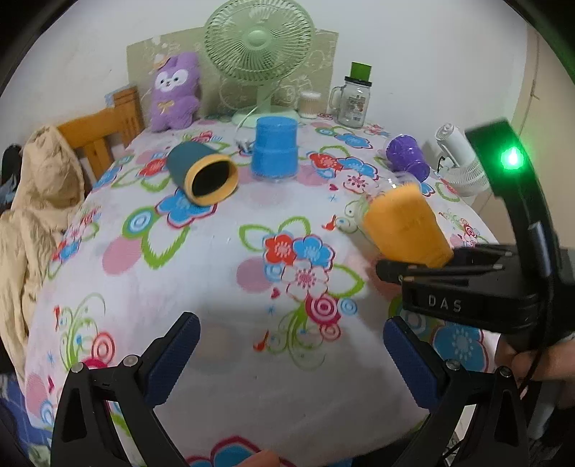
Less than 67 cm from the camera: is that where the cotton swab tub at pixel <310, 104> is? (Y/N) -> Y.
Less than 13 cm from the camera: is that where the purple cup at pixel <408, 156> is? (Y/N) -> N.
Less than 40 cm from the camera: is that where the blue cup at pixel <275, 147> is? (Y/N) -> Y.
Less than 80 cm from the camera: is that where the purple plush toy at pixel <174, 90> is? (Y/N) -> Y.
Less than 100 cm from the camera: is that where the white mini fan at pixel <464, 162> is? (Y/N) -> Y.
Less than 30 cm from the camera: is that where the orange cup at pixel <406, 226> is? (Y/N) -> Y.
